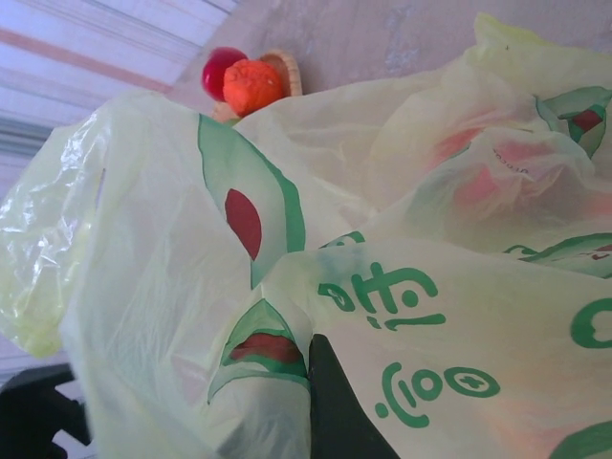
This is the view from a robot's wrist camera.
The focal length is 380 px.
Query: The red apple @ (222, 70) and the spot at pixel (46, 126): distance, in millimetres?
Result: About 618 mm apart.
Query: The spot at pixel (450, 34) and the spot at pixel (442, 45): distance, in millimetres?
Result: About 9 mm apart.
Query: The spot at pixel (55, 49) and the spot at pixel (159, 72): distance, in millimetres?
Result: About 152 mm apart.
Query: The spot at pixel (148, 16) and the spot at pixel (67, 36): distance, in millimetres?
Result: About 134 mm apart.
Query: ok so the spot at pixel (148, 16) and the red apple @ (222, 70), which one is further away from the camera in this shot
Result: The spot at pixel (148, 16) lies farther out.
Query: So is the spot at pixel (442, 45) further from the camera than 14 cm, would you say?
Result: Yep.
